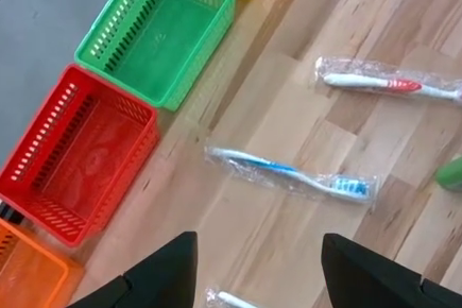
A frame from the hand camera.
Input: If someone accidentally deleted half the image and the part of the red bin at pixel (79, 157) survived, which half went, left or right?
Output: Right
Input: If this image were displayed normally, would the part of the green bin at pixel (158, 43) show up on the left or right half?
Output: Left
